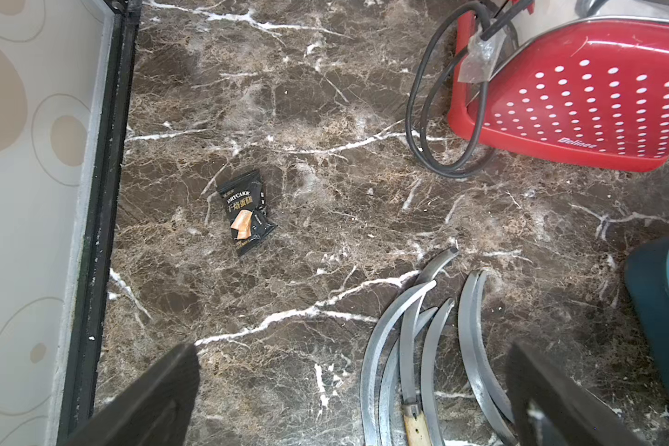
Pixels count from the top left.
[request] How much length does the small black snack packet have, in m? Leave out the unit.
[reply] 0.076
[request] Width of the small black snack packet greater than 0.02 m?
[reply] yep
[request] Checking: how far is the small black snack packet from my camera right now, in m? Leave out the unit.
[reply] 0.350
